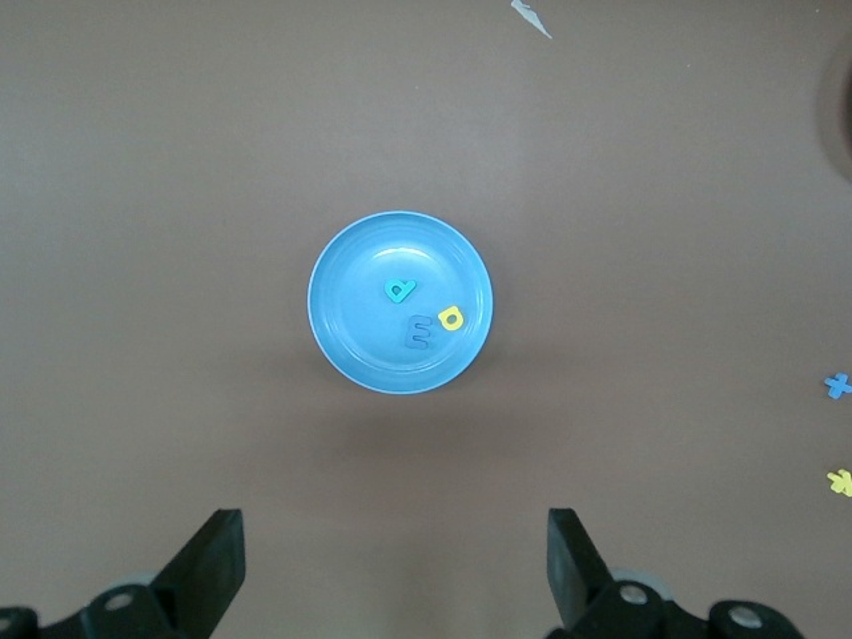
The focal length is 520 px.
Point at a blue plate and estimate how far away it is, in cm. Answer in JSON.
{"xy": [349, 326], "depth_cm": 57.3}
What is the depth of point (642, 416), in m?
0.600
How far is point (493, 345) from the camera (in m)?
0.585
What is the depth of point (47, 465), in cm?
60.6
